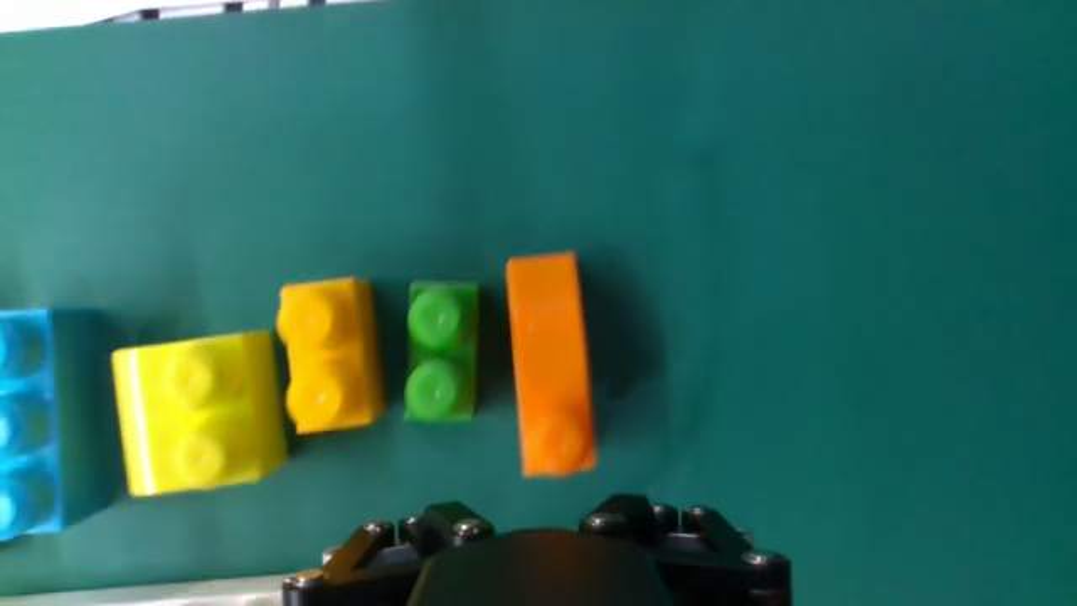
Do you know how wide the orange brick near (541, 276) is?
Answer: 32 millimeters
